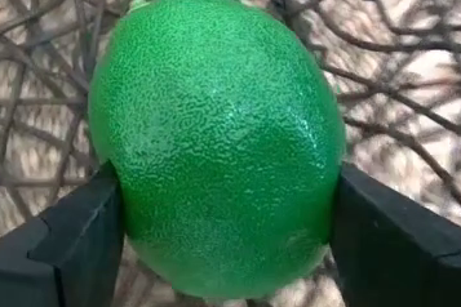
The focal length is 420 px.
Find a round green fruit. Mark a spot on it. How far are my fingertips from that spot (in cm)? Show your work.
Where the fingertips would meet: pixel (215, 182), depth ≈ 10.9 cm
Round green fruit: pixel (209, 139), depth ≈ 8.9 cm
Ahead = object depth − fingertip depth = 8.9 − 10.9 = -2.0 cm
Right of the fingertips ≈ -0.3 cm
Down from the fingertips ≈ -1.2 cm
Distance = √(ahead² + right² + down²) = √((-2.0)² + (-0.3)² + (-1.2)²) = 2.4 cm
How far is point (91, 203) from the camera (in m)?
0.080
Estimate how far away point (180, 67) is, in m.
0.094
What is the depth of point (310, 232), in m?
0.093
